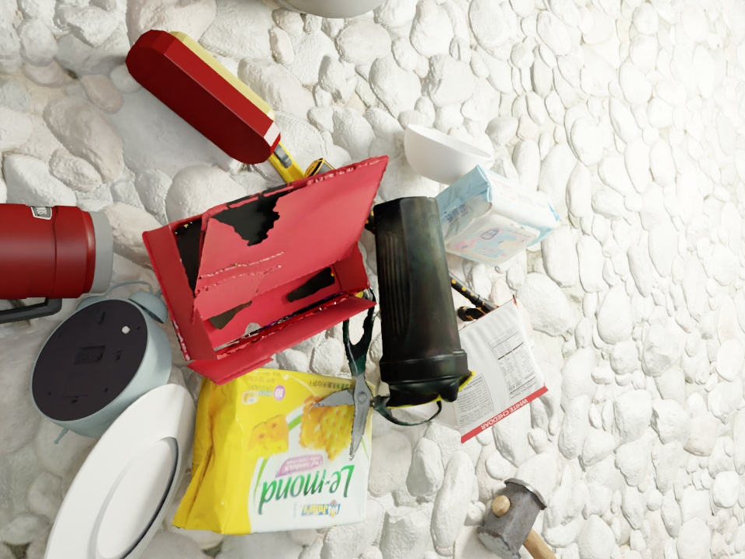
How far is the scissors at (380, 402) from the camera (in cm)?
80.3
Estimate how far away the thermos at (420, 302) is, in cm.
77.2
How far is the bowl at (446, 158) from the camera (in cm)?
90.9
